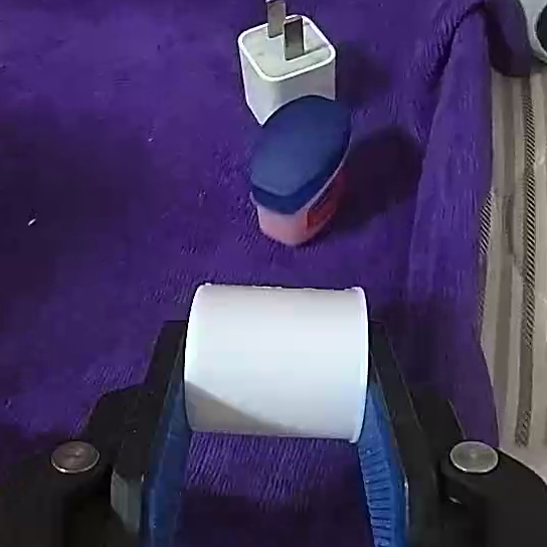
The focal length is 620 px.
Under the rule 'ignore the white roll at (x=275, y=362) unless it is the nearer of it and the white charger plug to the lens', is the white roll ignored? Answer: no
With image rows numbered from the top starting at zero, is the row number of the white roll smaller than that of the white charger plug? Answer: no
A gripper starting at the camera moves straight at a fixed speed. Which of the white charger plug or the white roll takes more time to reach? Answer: the white charger plug
